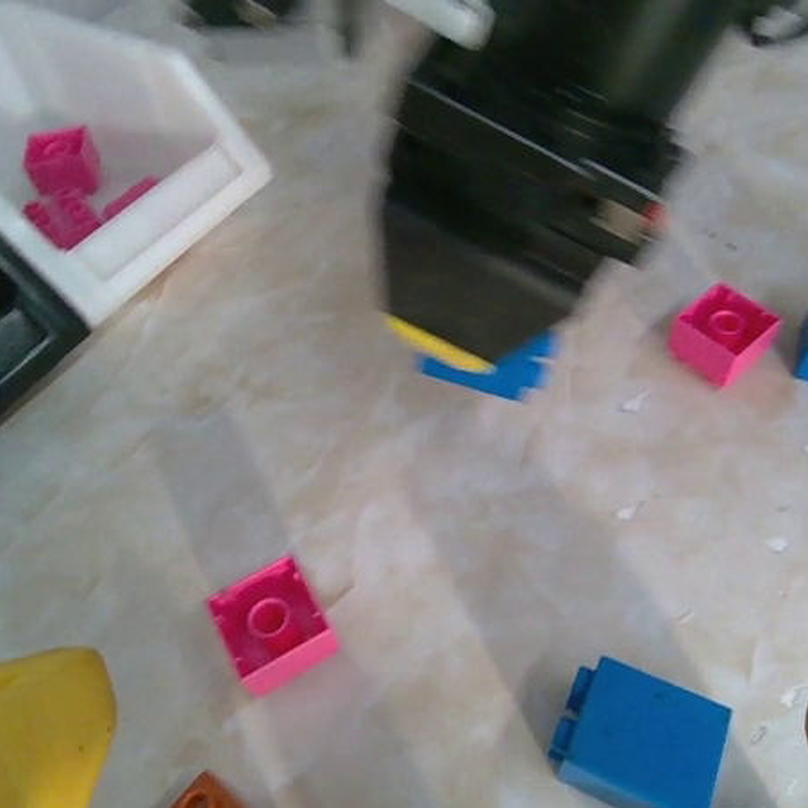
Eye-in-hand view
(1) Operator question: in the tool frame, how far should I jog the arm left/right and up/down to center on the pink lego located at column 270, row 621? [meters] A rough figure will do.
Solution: Shift 0.06 m to the left and 0.08 m down.
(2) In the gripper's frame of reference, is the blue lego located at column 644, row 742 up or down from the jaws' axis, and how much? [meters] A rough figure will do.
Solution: You'd move 0.09 m down.
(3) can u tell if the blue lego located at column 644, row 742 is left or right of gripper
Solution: The answer is right.
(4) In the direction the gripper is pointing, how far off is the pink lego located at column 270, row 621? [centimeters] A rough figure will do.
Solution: Around 11 cm to go.
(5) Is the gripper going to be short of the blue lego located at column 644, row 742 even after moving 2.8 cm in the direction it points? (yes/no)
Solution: yes
